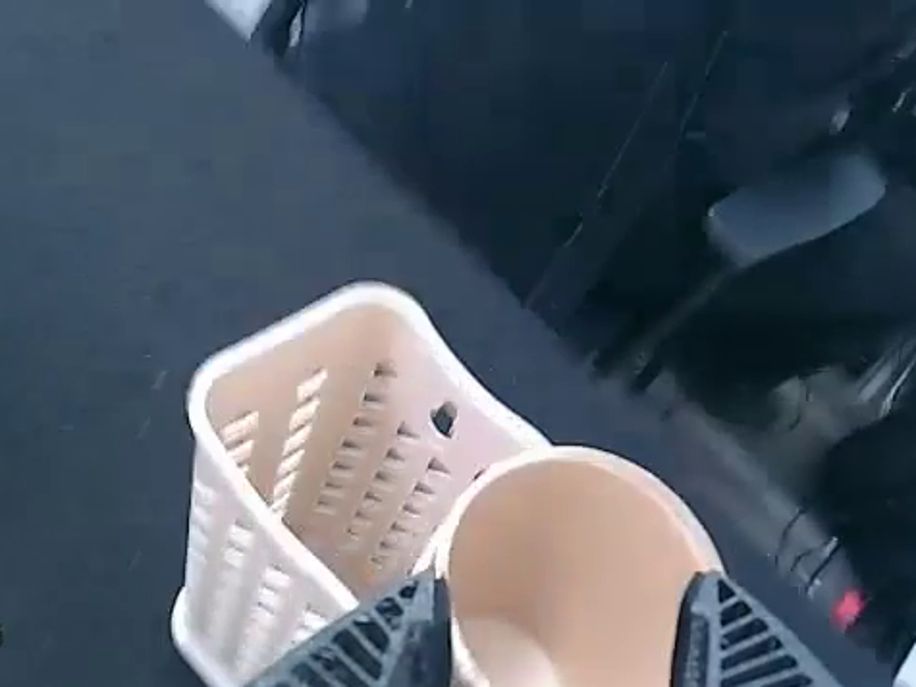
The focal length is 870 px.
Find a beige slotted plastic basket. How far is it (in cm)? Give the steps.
Pixel: (342, 429)
Opposite edges: (185, 581), (442, 342)
Apparent span = sqrt((442 - 185)^2 + (581 - 342)^2) = 351 px
Actual span: about 11.7 cm
Distance from the camera = focal length * actual span / apparent span = 870 * 11.7 / 351 = 29.0 cm
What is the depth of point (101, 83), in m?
0.455
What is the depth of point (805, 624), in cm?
43.5
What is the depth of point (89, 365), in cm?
38.1
